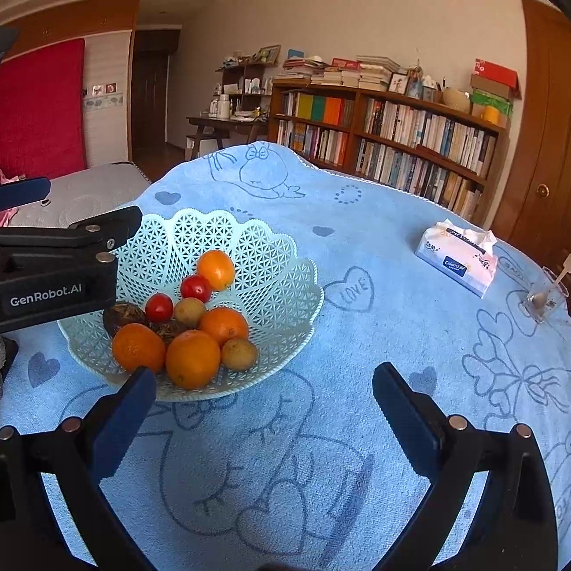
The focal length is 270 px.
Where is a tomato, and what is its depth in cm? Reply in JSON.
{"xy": [197, 287], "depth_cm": 23.6}
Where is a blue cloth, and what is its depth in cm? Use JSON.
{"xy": [292, 468], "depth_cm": 14.7}
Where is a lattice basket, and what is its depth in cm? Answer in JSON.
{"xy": [275, 291], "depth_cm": 25.5}
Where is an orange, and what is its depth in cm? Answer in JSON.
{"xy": [192, 353], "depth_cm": 15.9}
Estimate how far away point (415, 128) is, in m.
1.04
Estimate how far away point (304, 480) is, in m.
0.14
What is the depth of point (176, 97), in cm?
386.2
